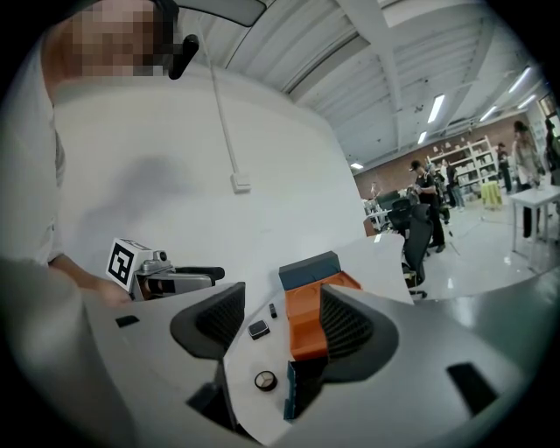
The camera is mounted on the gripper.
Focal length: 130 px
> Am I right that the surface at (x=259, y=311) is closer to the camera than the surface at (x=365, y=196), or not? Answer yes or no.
yes
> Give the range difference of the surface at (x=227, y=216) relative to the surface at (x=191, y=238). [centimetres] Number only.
11.5
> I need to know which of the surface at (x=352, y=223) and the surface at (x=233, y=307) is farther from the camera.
surface at (x=352, y=223)
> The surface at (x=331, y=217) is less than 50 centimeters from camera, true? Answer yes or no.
no
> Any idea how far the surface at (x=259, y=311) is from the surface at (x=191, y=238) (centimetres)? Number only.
44.6
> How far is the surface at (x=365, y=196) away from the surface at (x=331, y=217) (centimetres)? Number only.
434.0
